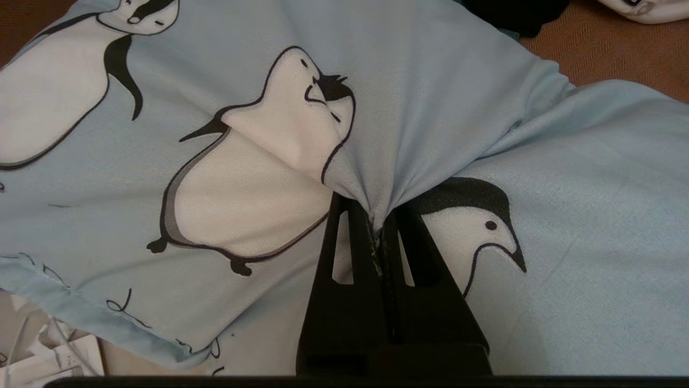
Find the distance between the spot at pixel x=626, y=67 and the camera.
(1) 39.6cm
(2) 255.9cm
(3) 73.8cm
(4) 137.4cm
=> (1)
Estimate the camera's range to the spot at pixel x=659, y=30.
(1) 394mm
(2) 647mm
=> (1)
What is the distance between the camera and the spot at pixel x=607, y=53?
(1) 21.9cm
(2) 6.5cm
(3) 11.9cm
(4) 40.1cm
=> (4)
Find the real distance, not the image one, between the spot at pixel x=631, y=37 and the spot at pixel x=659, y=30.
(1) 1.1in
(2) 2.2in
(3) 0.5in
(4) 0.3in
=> (1)
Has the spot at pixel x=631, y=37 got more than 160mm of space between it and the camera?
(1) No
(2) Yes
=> (2)
